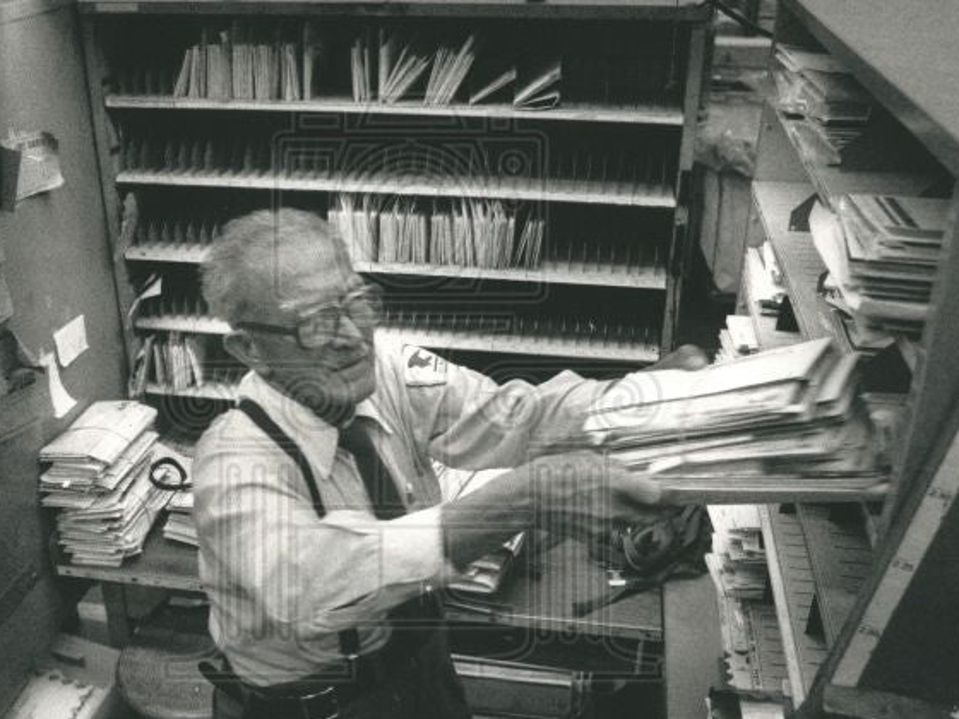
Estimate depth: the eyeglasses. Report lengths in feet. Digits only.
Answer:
4.4
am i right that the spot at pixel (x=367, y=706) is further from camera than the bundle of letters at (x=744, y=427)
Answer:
yes
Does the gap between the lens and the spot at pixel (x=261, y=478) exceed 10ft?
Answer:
no
